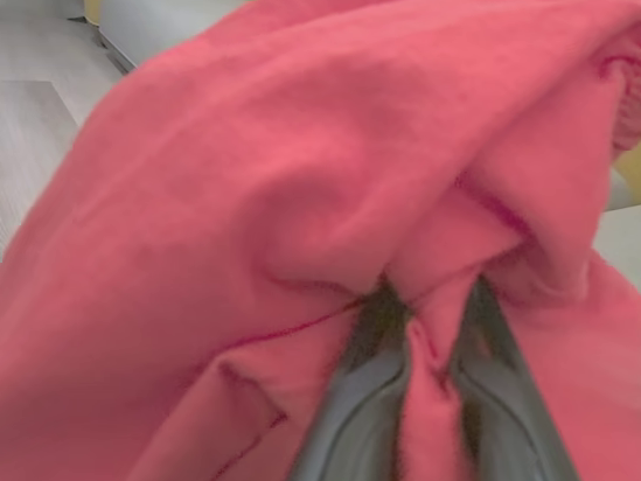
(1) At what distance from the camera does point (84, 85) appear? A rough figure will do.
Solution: 222 centimeters
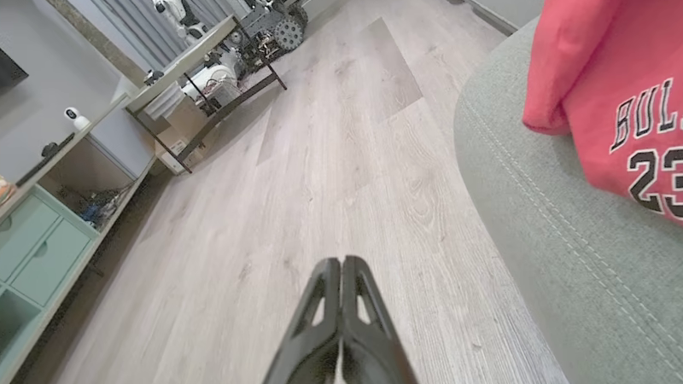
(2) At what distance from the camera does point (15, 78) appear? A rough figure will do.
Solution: 219 centimeters
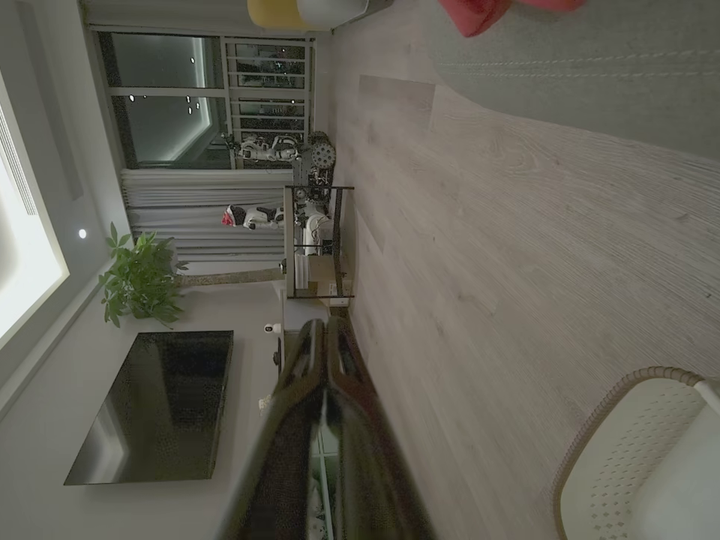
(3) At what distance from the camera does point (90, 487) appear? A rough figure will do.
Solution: 180 centimeters
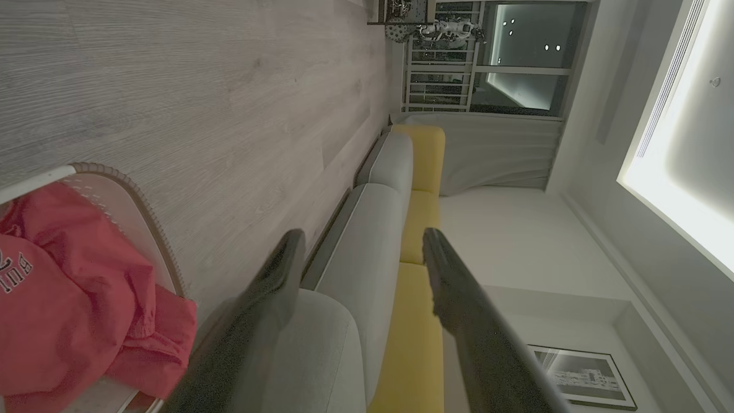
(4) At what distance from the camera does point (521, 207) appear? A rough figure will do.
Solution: 358 centimeters
